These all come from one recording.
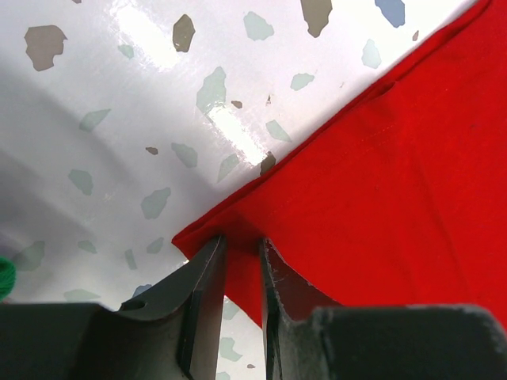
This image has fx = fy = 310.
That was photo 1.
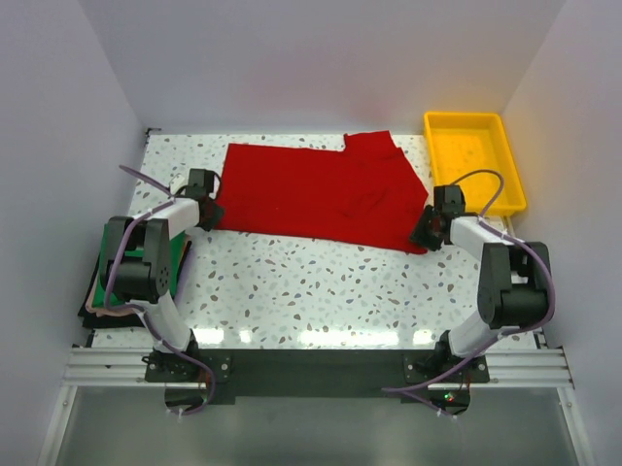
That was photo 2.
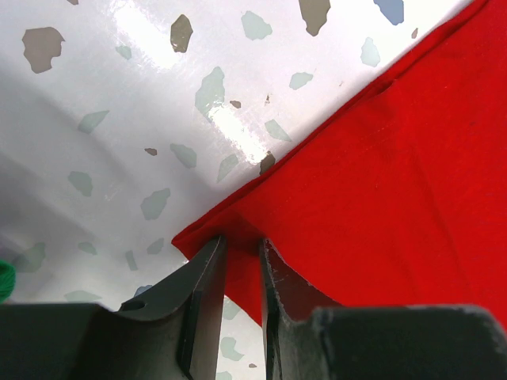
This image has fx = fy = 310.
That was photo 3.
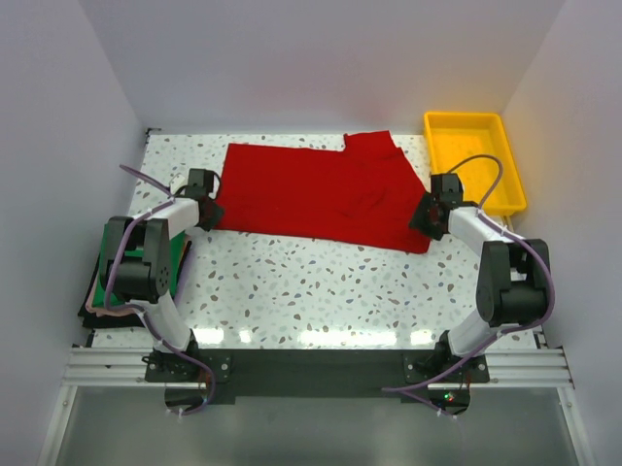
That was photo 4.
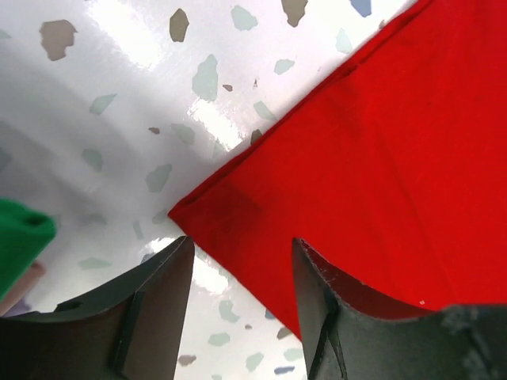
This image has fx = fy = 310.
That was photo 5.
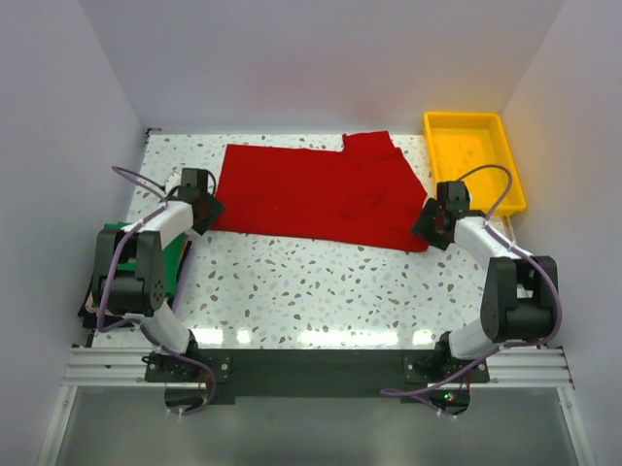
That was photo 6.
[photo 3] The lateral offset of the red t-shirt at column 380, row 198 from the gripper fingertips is 7.5 centimeters right.
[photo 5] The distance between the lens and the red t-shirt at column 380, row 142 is 19.1 centimeters.
